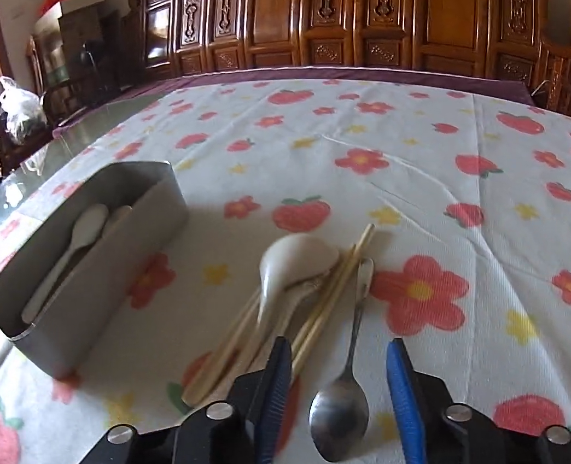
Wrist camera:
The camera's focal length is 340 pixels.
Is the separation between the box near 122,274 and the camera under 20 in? yep
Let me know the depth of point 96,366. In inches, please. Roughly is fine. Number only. 8
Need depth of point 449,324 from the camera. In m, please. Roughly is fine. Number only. 0.18
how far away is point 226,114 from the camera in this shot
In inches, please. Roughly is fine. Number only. 21
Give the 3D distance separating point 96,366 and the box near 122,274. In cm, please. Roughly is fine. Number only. 7
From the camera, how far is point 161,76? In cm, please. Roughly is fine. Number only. 159
